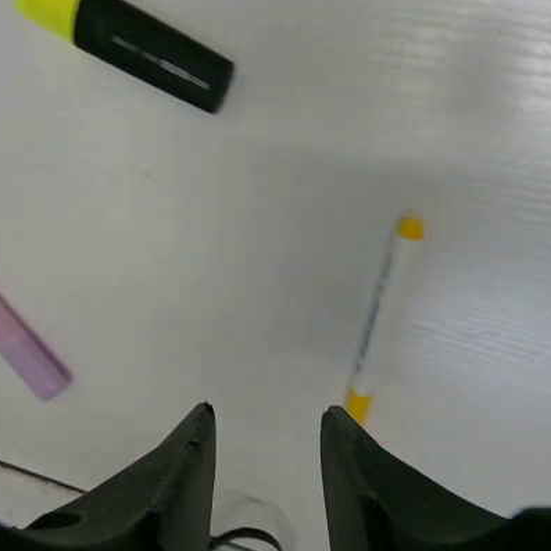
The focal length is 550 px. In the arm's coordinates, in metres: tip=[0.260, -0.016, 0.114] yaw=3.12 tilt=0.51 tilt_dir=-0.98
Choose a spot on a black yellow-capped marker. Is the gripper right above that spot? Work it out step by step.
Black yellow-capped marker: pixel (126, 46)
Spot straight below the gripper: (354, 269)
Error right in the picture ≈ -0.103 m
Error up in the picture ≈ 0.098 m
Picture right, in the arm's axes = (cos(yaw), sin(yaw)) = (cos(3.12), sin(3.12)) = (-1.000, 0.022)
Picture up, in the arm's axes = (-sin(yaw), cos(yaw)) = (-0.022, -1.000)
Move = error right × picture right + error up × picture up = -0.103 × (-1.000, 0.022) + 0.098 × (-0.022, -1.000) = (0.101, -0.100) m
Target = tip + move = (0.260, -0.016) + (0.101, -0.100) = (0.361, -0.116) m
Length of the move = √(0.101² + (-0.100)²) = 0.142 m
Lined up (within 0.02 m)? 0.142 ≥ 0.02, so no
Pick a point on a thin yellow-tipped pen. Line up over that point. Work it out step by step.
Thin yellow-tipped pen: pixel (379, 319)
Spot straight below the gripper: (354, 269)
Error right in the picture ≈ 0.014 m
Error up in the picture ≈ -0.024 m
Picture right, in the arm's axes = (cos(yaw), sin(yaw)) = (cos(3.12), sin(3.12)) = (-1.000, 0.022)
Picture up, in the arm's axes = (-sin(yaw), cos(yaw)) = (-0.022, -1.000)
Move = error right × picture right + error up × picture up = 0.014 × (-1.000, 0.022) + (-0.024) × (-0.022, -1.000) = (-0.013, 0.024) m
Target = tip + move = (0.260, -0.016) + (-0.013, 0.024) = (0.247, 0.008) m
Length of the move = √((-0.013)² + 0.024²) = 0.027 m
Already lined up (within 0.02 m)? 0.027 ≥ 0.02, so no
